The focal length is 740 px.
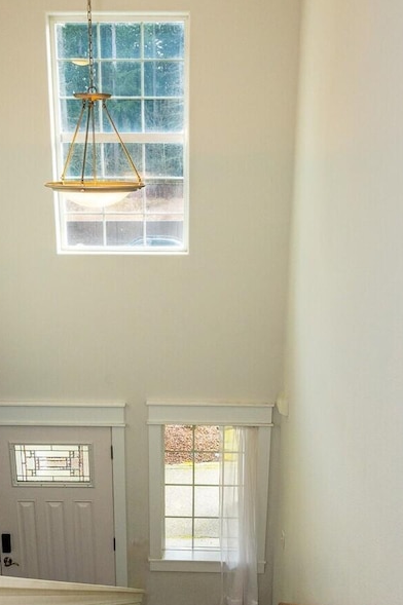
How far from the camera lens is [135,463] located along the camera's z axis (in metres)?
5.75

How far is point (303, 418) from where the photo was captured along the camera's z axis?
4.54 metres

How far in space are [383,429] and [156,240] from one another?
310 centimetres

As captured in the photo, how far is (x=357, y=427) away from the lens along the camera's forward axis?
120 inches

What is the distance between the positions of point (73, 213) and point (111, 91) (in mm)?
870

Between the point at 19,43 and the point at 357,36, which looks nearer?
the point at 357,36

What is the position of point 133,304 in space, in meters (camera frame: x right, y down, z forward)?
(-0.50, 0.02, 5.43)

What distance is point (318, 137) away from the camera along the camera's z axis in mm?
4187

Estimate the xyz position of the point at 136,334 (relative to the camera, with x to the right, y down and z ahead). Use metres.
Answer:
(-0.48, 0.24, 5.48)

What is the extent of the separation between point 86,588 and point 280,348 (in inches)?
115

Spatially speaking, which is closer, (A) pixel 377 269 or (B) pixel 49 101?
(A) pixel 377 269

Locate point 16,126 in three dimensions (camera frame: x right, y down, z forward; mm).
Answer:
(-1247, -1181, 5083)

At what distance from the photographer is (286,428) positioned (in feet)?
17.5

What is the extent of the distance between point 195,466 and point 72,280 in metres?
1.78

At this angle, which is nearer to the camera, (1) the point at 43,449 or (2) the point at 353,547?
(2) the point at 353,547

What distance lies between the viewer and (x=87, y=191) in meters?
3.71

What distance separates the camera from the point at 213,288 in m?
5.39

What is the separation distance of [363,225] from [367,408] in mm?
731

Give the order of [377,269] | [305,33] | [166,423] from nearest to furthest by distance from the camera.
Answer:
[377,269]
[305,33]
[166,423]

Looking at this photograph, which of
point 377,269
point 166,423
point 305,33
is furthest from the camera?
point 166,423

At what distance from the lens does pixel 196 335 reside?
5.48 metres

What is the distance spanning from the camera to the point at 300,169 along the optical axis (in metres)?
4.83

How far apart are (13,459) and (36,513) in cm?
49
